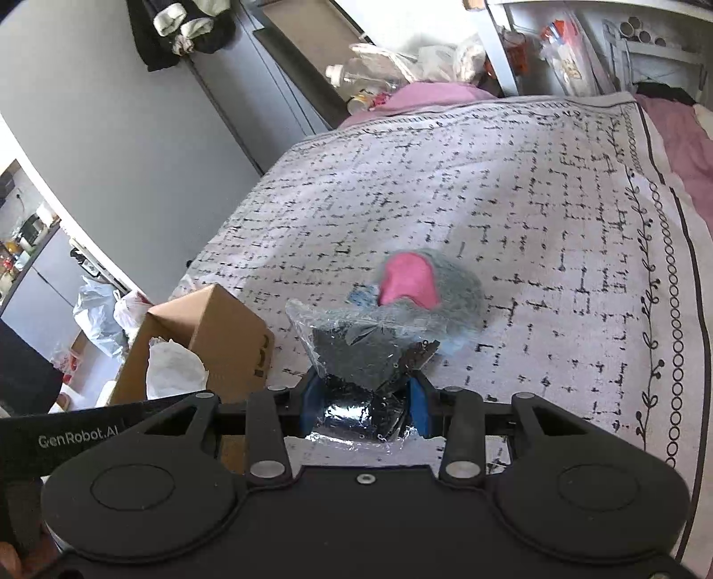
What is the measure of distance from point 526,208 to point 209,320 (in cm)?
33.1

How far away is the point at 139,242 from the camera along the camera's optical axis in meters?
1.234

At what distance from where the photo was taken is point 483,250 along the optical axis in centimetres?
30.3

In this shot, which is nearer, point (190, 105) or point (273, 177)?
point (273, 177)

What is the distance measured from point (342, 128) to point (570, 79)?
0.628 m

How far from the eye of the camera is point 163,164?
126.1cm

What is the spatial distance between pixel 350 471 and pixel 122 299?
162.2cm

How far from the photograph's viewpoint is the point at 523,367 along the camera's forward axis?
223 millimetres

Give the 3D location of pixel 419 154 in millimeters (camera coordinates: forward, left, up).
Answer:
(485, -83, 218)

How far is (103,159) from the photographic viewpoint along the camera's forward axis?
1002 millimetres

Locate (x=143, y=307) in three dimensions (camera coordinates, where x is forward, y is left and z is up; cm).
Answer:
(128.9, 102.4, -6.1)

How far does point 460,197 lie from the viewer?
1.190 feet

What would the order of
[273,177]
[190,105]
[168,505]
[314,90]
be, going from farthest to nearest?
1. [190,105]
2. [314,90]
3. [273,177]
4. [168,505]

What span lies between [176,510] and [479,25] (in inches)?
28.78

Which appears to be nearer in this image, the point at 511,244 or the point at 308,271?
the point at 511,244

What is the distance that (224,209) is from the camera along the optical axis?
1600 millimetres

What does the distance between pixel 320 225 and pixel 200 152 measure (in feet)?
4.480

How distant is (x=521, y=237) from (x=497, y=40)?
505 mm

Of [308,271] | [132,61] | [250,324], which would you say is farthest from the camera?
[132,61]

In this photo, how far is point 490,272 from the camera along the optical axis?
28.4cm

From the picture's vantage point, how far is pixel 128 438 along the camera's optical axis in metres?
0.056

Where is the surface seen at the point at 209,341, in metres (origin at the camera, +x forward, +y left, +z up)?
(0.268, 0.137, -0.042)

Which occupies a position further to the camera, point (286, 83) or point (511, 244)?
point (286, 83)
